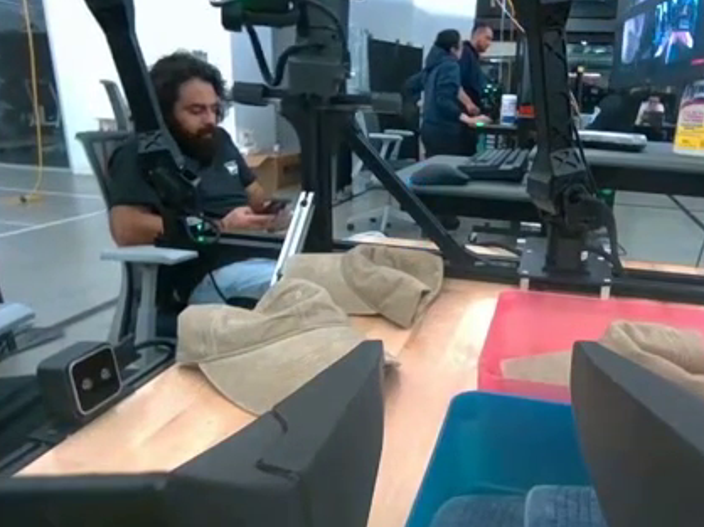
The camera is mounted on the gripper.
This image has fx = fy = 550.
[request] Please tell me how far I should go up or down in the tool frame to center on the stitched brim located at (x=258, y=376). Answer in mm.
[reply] 192 millimetres down
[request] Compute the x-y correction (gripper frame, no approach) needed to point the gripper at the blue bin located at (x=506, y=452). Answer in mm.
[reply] 38 millimetres right / 187 millimetres down
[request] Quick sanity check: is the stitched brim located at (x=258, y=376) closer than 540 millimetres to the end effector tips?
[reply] yes
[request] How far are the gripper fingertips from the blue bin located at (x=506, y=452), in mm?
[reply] approximately 278 millimetres
